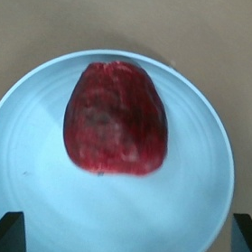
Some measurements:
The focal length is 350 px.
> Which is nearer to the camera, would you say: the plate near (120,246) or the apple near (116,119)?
the apple
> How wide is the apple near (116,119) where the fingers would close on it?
approximately 6.8 cm
